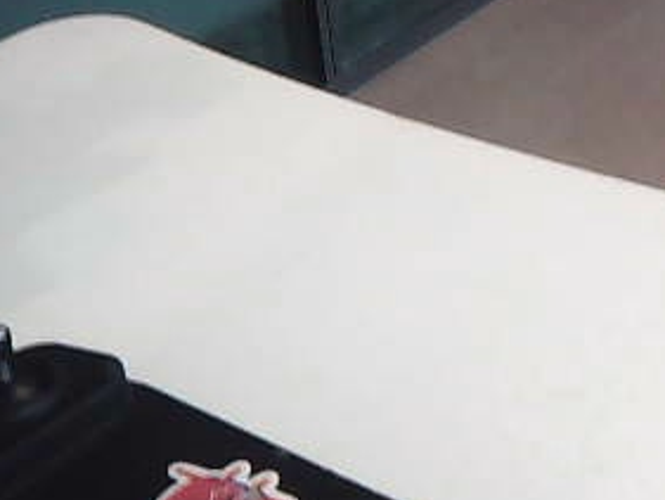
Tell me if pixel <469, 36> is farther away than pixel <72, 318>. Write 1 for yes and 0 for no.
1
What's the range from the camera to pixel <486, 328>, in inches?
14.7 in
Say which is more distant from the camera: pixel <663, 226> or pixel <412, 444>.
pixel <663, 226>
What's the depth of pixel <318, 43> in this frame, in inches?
81.8 in
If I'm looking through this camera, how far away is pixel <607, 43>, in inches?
88.6 in
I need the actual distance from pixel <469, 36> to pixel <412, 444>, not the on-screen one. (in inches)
82.8 in
